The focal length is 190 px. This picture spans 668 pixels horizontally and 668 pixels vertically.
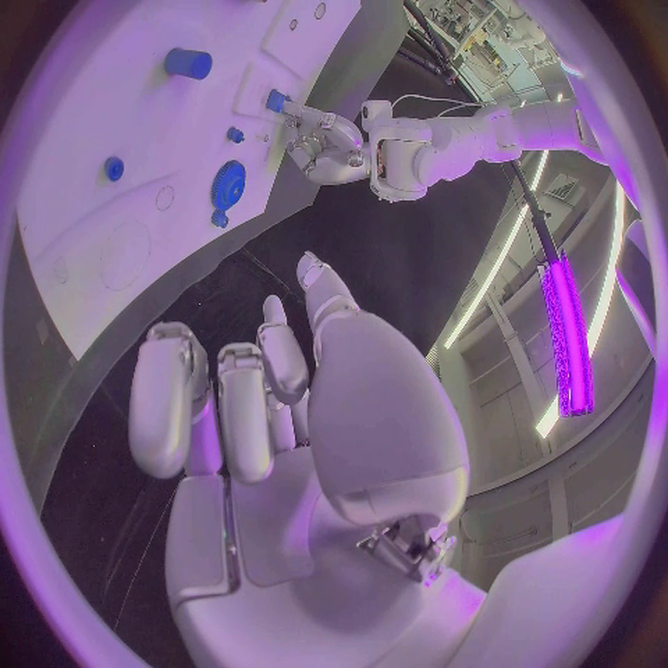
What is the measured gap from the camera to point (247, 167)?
0.232m

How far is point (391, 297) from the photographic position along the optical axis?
109.7 cm

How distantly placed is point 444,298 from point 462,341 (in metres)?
1.719

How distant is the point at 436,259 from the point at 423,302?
0.235m

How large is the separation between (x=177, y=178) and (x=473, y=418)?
10.027 feet

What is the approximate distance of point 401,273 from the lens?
1041 mm

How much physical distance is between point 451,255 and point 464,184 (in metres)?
0.373

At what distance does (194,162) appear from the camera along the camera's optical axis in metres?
0.139

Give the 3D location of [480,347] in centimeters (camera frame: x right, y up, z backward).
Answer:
(227.8, -16.2, -225.4)

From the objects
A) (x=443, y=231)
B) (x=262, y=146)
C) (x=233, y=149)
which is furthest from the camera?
(x=443, y=231)

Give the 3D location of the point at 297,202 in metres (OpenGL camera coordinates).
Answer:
(-0.101, 0.344, -0.555)

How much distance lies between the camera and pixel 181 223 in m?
0.175

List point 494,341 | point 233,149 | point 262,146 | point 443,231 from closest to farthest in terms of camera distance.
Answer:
point 233,149 < point 262,146 < point 443,231 < point 494,341

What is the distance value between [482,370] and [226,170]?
3166 mm

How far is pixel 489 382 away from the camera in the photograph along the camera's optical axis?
83.44 inches

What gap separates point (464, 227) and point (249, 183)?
1.238 metres

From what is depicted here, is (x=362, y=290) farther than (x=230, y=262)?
Yes

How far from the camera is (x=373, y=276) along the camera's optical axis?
1.047m

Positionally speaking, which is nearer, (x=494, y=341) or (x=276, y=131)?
(x=276, y=131)

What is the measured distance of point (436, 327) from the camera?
3.899 feet

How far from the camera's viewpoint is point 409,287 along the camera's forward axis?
107.5cm

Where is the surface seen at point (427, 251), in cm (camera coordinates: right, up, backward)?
(59.6, 39.4, -98.9)
